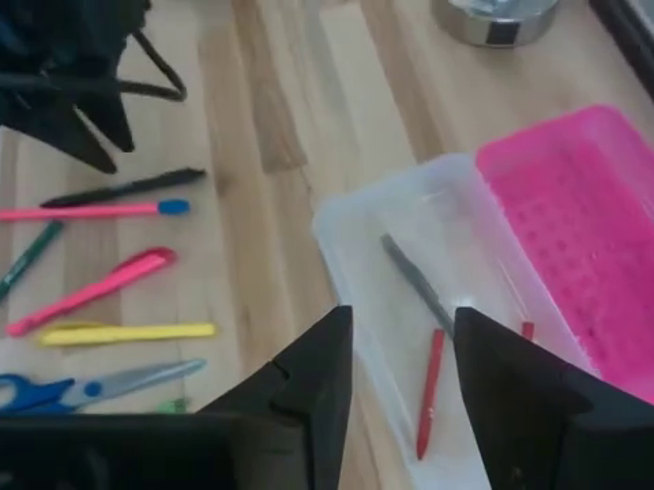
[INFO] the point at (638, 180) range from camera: 33.7 centimetres
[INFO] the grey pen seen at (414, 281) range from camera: 33.9 centimetres
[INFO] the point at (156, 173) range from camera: 40.9 centimetres
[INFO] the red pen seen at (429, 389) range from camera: 30.6 centimetres
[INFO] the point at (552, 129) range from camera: 35.2 centimetres
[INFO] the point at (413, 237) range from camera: 35.3 centimetres
